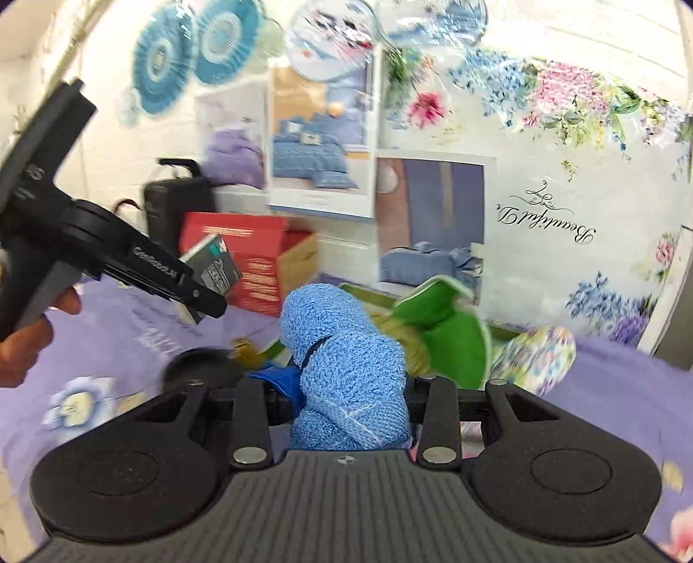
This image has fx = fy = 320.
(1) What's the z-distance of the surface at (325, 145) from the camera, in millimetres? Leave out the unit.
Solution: 473
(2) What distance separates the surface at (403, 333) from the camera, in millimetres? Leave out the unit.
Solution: 342
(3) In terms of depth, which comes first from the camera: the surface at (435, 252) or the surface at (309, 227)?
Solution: surface at (435, 252)
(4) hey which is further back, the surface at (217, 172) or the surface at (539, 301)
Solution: surface at (217, 172)
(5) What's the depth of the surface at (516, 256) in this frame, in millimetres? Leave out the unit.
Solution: 413
